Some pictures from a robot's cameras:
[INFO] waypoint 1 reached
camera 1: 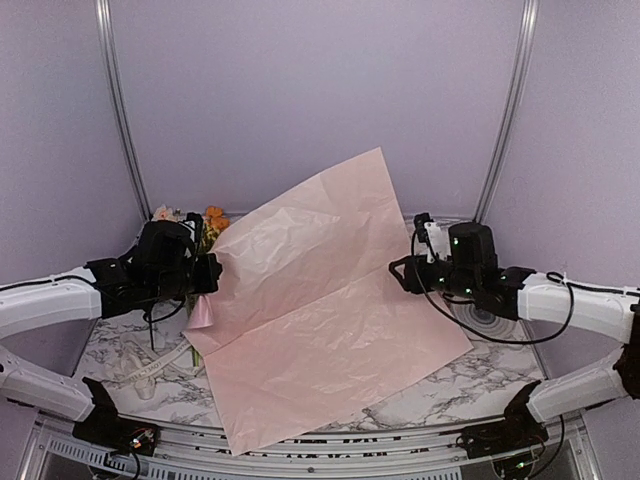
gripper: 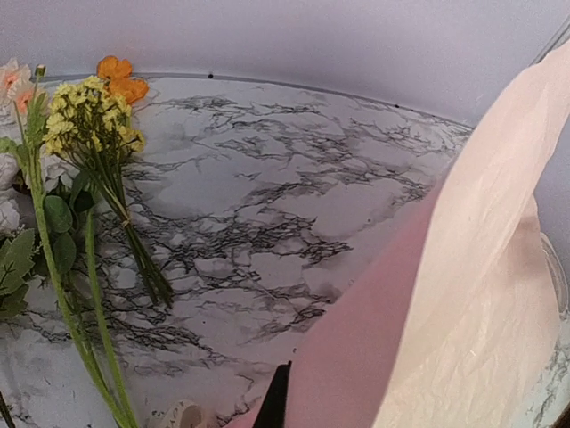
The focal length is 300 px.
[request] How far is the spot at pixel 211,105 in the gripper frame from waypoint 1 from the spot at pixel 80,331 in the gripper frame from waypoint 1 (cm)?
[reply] 34.8 cm
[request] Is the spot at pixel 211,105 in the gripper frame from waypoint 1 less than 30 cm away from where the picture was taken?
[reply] No
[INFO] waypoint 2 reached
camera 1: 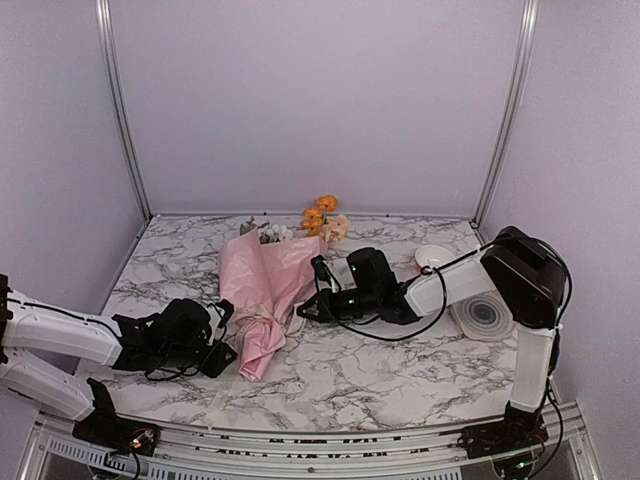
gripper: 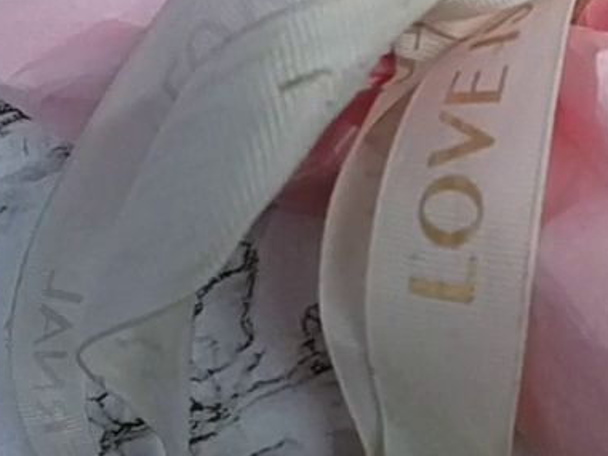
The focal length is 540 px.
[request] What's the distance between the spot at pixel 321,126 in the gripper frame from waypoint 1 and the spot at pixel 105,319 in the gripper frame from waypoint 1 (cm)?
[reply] 40.3 cm
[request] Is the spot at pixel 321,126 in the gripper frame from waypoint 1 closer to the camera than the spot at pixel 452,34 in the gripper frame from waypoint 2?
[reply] No
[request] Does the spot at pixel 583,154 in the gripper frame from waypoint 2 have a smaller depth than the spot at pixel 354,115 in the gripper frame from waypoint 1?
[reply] Yes
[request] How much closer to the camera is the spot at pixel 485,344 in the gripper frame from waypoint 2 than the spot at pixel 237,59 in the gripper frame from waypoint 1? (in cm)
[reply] 40.3 cm
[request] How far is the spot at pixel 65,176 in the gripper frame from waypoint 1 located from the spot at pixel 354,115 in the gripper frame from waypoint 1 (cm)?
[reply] 46.4 cm
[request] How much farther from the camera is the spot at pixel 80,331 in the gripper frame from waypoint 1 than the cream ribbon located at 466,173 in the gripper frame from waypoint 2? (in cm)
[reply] 14.4 cm
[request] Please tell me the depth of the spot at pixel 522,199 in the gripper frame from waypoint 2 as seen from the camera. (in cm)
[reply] 6.4 cm
